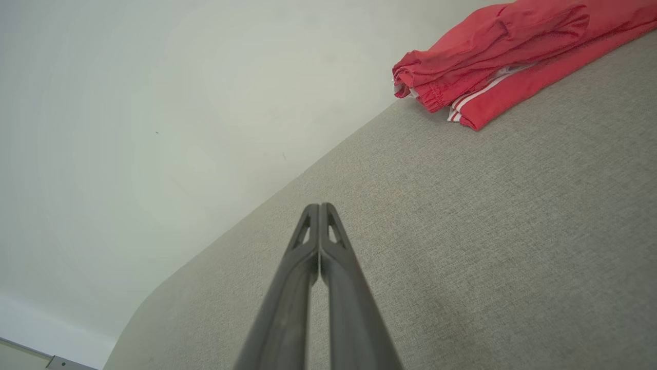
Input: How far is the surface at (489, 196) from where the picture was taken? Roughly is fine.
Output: I'd estimate 20 centimeters.
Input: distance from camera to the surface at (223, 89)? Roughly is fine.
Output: 56 centimeters or so.
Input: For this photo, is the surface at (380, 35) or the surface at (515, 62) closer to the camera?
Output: That's the surface at (515, 62).
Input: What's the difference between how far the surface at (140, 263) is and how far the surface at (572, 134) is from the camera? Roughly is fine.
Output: Around 62 centimeters, I think.
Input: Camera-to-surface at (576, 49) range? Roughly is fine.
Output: Roughly 22 centimeters.
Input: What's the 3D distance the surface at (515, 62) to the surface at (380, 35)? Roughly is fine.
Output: Roughly 37 centimeters.
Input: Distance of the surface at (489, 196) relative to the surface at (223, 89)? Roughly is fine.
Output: Best guess: 57 centimeters.
